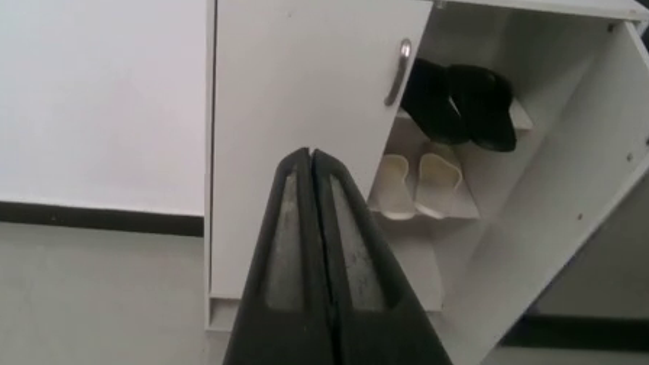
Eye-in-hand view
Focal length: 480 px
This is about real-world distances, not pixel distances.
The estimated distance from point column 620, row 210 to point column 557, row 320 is three hundred seventy-three millimetres.
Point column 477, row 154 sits nine hundred fifty-five millimetres from the camera.
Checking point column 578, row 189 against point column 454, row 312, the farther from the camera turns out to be point column 454, row 312.
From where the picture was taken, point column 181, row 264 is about one thousand one hundred thirty-seven millimetres away.
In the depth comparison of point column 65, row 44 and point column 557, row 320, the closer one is point column 65, row 44.
